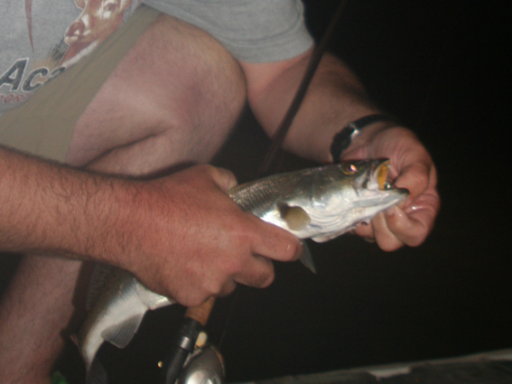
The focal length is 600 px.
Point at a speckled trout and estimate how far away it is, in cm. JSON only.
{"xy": [265, 200], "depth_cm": 46.4}
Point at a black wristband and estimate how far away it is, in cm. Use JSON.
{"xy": [352, 132], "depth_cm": 56.4}
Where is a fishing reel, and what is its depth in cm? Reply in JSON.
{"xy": [200, 378], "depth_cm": 45.1}
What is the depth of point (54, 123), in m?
0.559
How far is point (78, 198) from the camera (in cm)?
41.7
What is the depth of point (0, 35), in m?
0.440
